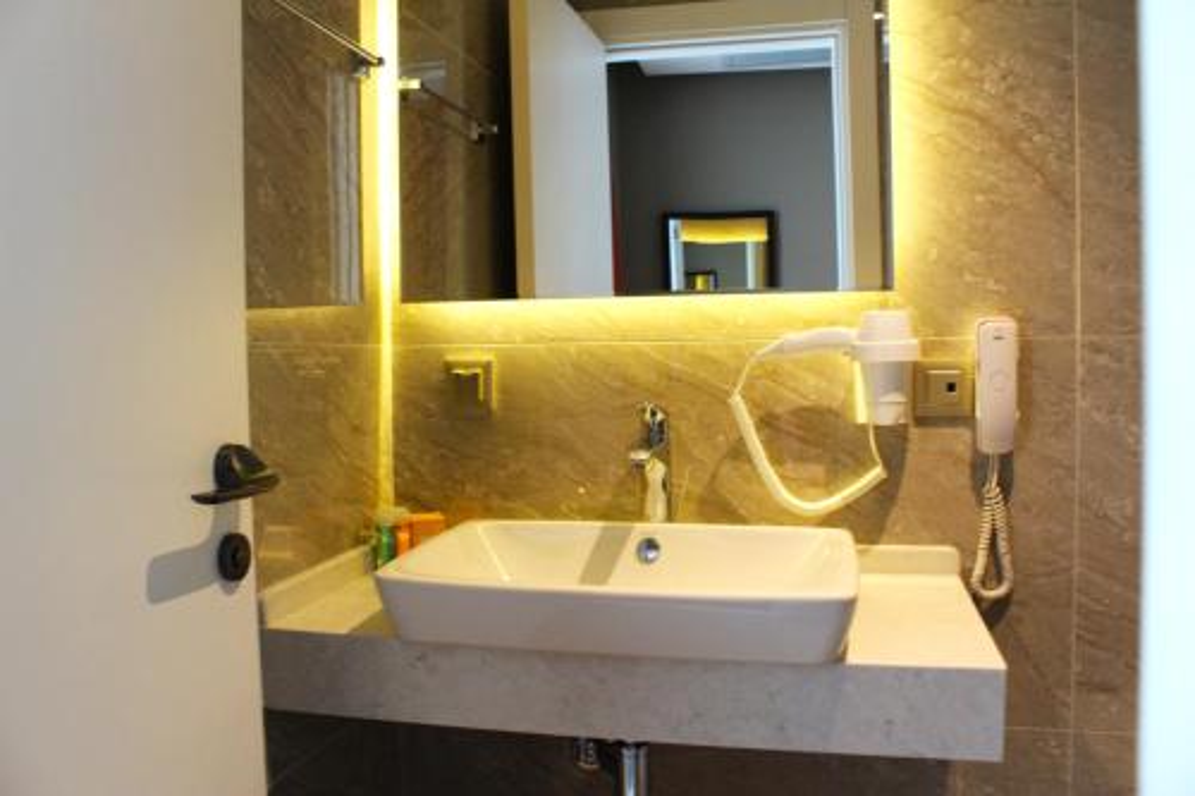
Depth reading at the coiled phone cord? Tell me briefly. Somewhere near 1.77 m.
Depth ordering question: the sink basin in front of the white hair dryer relative to the camera? yes
how far away is the marble countertop from the camera in this shot
Tell me briefly. I'd say 1.50 m.
does the spot at (1076, 627) sit further than 0.9 m away from the lens yes
Say the depth of the spot at (687, 462). Tell me briefly. Its depth is about 1.88 m.
If I drew a straight line from the marble countertop at (634, 699) to the sink basin at (629, 589), how long would it be? Tell me briefly. Looks like 0.16 m.
Estimate the true distance between the white hair dryer at (878, 388) and the coiled phone cord at (995, 534). Tell me briefly. About 0.28 m, straight-line.
Is the gap between the camera and the spot at (319, 123) smaller than 3 m? yes
